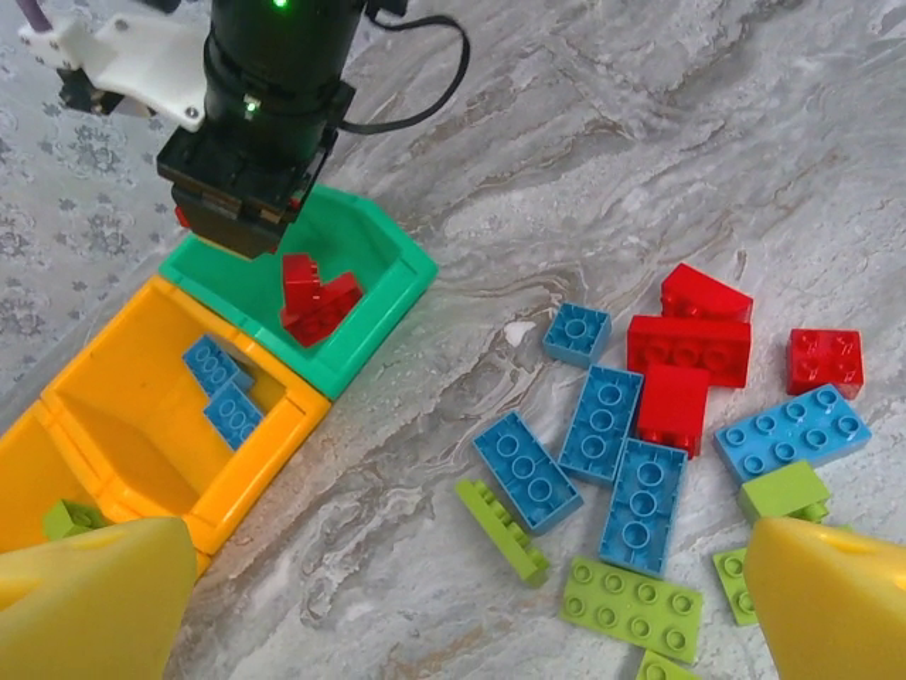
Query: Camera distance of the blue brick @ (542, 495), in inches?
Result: About 12.0 inches from the camera.
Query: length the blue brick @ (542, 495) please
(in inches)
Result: 2.6 inches, roughly.
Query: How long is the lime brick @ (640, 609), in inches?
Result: Looks like 2.5 inches.
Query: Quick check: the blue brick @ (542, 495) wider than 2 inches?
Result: no
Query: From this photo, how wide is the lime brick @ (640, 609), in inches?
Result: I'd say 1.2 inches.
